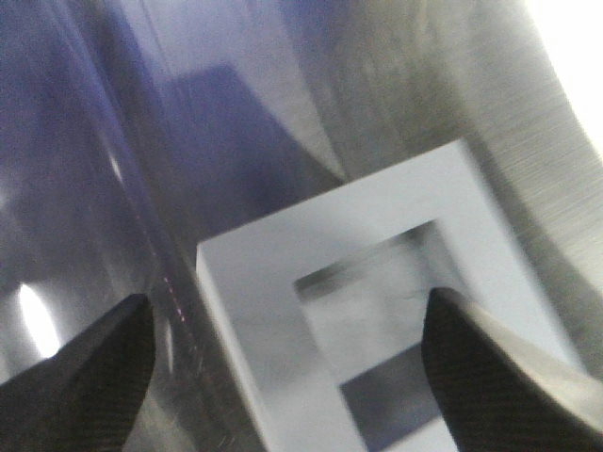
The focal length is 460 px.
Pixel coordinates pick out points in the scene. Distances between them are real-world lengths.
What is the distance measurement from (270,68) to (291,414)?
161 millimetres

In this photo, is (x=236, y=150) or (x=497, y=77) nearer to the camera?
(x=236, y=150)

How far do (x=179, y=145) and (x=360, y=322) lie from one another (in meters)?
0.115

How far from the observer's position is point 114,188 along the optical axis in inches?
7.76

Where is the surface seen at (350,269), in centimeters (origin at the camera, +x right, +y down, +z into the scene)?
(1.8, 2.0, 14.1)

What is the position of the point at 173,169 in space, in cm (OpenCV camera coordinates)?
(-5.1, -1.6, 20.4)

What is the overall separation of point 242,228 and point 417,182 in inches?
2.13

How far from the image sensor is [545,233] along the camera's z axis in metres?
0.233

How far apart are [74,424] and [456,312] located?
0.248 feet

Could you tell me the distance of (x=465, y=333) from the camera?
0.312ft

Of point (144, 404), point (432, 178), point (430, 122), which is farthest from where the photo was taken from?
point (430, 122)

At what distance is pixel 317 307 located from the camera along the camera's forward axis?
0.139 metres

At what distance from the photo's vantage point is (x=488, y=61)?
0.252 m

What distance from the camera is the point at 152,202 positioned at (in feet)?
0.651

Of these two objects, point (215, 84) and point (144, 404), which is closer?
point (144, 404)

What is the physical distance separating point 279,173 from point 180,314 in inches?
2.89

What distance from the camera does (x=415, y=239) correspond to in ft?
0.465

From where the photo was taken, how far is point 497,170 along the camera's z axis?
23.7cm

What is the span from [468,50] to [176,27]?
152 mm

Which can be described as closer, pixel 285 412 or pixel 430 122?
pixel 285 412

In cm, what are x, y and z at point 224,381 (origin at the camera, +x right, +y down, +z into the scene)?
(-2.7, 7.1, 18.8)

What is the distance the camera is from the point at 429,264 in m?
0.142

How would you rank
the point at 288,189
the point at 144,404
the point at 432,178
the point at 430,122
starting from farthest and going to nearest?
the point at 430,122
the point at 288,189
the point at 144,404
the point at 432,178
